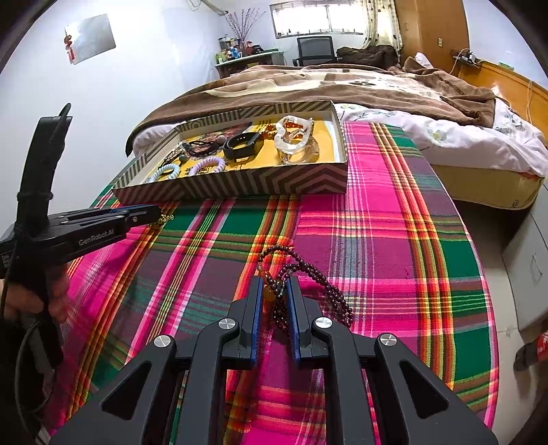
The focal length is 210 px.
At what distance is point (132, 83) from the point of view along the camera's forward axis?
1.057 metres

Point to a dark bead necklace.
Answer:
(328, 287)

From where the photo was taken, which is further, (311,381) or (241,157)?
(241,157)

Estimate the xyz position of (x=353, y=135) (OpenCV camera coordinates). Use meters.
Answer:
(0.122, -0.143, 0.280)

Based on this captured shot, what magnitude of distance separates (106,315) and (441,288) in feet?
0.943

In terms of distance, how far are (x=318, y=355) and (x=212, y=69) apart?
9.119 ft

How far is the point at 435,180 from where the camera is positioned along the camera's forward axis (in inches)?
7.27

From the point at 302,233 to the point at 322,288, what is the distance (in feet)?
0.173

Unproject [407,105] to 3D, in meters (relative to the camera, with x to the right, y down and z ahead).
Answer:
(0.482, -0.445, 0.539)

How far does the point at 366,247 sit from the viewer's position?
0.493 feet

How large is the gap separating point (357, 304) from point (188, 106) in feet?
3.118

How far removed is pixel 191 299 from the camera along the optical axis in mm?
147

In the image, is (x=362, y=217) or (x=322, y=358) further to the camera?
(x=362, y=217)

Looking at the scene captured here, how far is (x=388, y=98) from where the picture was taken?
24.05 inches

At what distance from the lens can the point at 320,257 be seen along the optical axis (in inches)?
6.01

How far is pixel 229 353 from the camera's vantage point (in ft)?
0.217

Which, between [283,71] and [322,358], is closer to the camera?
[322,358]

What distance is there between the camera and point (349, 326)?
11.2 centimetres
